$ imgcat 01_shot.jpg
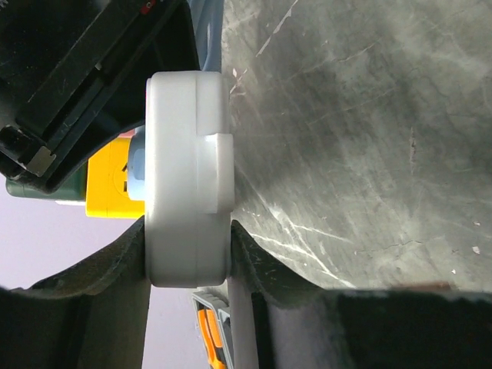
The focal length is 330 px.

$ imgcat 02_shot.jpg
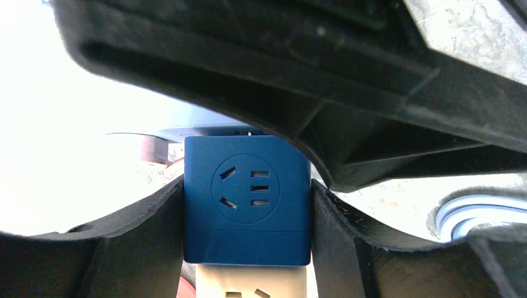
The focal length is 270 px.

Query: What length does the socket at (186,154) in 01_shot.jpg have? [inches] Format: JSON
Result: {"result_in": 3.1}
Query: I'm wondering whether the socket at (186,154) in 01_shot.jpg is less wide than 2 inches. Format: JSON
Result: {"result": true}
